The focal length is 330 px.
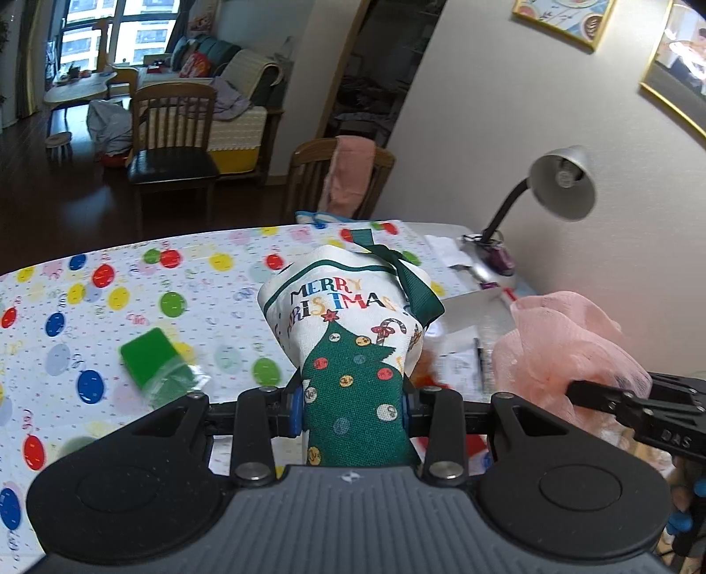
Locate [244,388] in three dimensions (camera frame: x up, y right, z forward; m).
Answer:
(-0.124, -0.138, 0.404)

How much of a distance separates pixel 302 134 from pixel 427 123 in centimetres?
126.7

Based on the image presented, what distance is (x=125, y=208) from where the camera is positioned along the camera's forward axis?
162.5cm

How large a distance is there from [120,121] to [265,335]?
222.0 centimetres

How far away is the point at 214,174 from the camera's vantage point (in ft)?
4.440

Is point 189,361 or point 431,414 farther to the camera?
point 189,361

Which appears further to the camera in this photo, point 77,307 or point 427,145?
point 427,145

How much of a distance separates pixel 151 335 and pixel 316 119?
2.067 meters

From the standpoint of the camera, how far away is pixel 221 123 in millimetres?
1559

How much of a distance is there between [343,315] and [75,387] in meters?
0.412

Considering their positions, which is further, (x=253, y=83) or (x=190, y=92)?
(x=253, y=83)

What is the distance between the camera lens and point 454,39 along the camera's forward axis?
849mm

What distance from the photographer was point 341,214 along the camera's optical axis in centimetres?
124.0

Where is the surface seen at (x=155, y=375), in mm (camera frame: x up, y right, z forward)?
(-95, -223, 323)

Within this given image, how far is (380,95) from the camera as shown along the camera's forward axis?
3.146m

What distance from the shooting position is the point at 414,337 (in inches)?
5.66

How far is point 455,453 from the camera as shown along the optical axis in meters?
0.065

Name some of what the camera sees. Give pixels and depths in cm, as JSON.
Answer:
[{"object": "white balloon-print cloth", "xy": [89, 301], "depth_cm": 39.7}]
